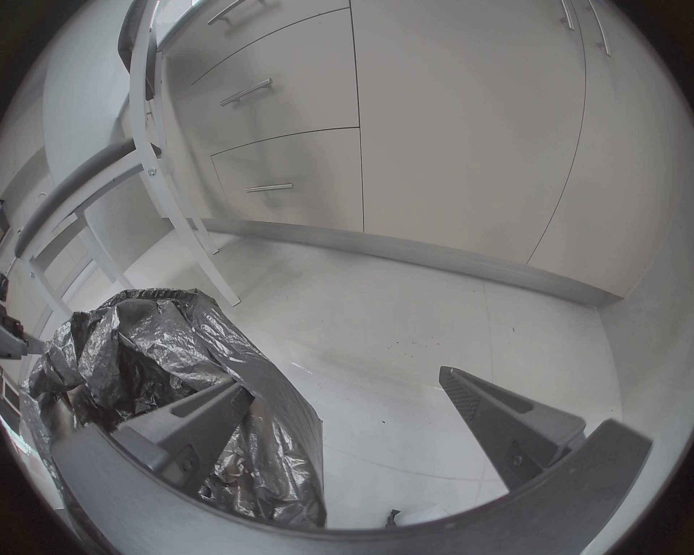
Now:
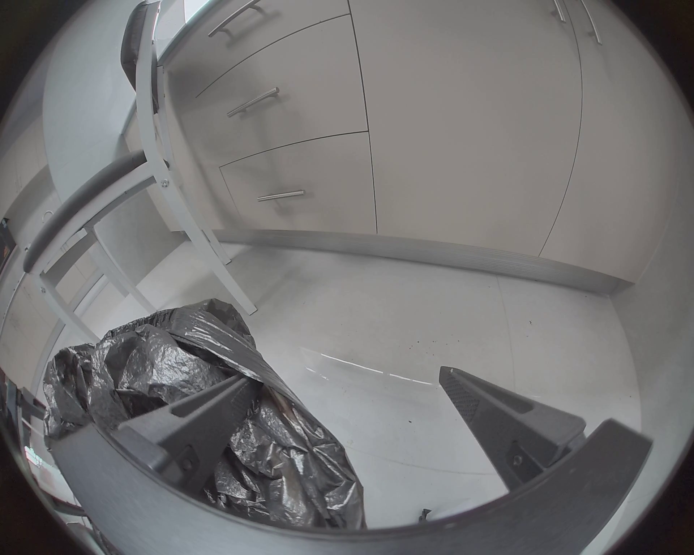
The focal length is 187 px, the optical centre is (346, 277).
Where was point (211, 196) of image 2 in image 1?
[202, 185]
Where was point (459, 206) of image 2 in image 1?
[448, 208]
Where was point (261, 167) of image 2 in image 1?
[252, 158]
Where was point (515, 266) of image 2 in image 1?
[502, 271]
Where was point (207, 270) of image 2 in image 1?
[192, 260]
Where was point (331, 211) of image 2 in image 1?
[319, 206]
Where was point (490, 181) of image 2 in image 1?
[480, 185]
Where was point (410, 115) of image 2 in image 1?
[402, 113]
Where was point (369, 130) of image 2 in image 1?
[360, 126]
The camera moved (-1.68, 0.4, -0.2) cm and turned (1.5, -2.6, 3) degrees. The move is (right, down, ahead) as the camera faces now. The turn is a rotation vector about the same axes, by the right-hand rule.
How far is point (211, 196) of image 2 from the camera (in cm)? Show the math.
Same point in image 1: (202, 185)
Lens distortion: too large to triangulate
Estimated depth ≈ 53.8 cm
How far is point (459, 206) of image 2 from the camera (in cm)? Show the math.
Same point in image 1: (448, 208)
Lens distortion: too large to triangulate
Estimated depth ≈ 31.4 cm
